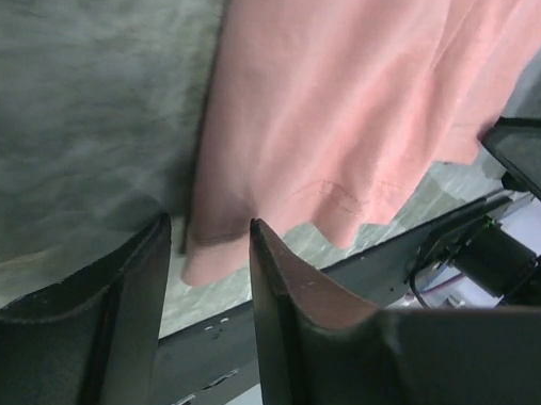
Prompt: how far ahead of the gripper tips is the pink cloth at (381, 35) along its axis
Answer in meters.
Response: Estimated 0.048 meters.

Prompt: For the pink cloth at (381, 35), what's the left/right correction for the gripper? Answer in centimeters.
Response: Probably 5.9 centimeters to the right.

